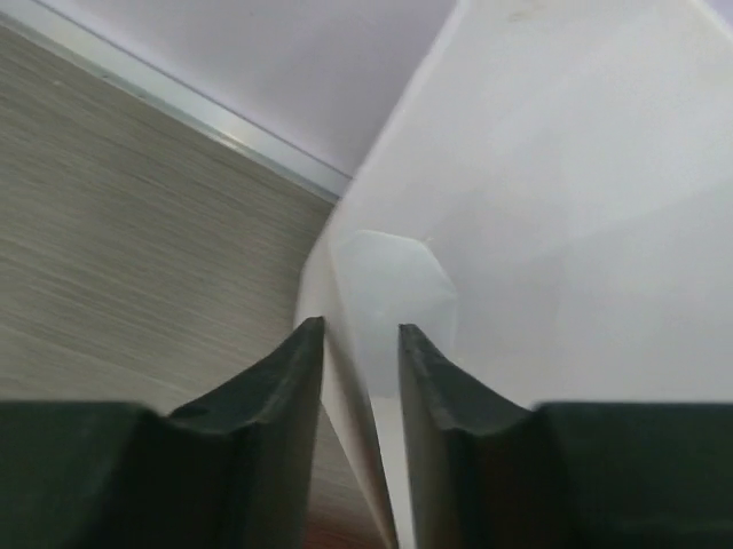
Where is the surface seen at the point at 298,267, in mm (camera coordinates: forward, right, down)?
(398, -62, -6)

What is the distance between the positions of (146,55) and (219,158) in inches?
3.89

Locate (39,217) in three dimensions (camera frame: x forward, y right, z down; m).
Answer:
(0.331, -0.245, -0.042)

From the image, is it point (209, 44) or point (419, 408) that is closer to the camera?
point (419, 408)

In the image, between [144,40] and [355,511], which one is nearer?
[144,40]

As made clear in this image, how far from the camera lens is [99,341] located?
1.103 ft

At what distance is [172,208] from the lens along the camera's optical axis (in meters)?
0.365

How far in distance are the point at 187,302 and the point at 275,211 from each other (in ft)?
0.352

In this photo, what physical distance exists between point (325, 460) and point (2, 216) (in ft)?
1.028

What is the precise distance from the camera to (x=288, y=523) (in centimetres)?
8.1

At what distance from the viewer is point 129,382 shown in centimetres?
34.1

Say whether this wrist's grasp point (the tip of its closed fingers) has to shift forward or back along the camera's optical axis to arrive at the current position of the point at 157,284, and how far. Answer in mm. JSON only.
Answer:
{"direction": "forward", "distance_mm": 206}

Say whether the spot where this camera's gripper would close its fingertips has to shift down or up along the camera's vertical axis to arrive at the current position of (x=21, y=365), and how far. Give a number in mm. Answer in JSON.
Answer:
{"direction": "down", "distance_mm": 47}

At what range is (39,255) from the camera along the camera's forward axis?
1.077 ft

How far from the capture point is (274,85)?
0.362 m

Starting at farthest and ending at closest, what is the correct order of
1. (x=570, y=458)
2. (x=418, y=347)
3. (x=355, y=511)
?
(x=355, y=511) > (x=418, y=347) > (x=570, y=458)

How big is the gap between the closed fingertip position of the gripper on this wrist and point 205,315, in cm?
25.3

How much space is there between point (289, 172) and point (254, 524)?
36.7 centimetres

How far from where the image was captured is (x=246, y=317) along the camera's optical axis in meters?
0.377

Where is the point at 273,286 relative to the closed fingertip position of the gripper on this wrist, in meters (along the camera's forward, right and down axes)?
(0.238, -0.079, -0.007)

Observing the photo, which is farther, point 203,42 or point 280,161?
point 280,161

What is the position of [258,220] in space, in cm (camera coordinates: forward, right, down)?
(38.9, -9.5, -4.7)

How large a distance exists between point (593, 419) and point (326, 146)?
0.391m

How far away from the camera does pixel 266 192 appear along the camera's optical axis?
1.293 feet

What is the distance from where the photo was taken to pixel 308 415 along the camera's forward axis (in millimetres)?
104

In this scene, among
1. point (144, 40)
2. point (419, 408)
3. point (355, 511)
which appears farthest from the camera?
point (355, 511)

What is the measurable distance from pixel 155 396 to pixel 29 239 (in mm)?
148
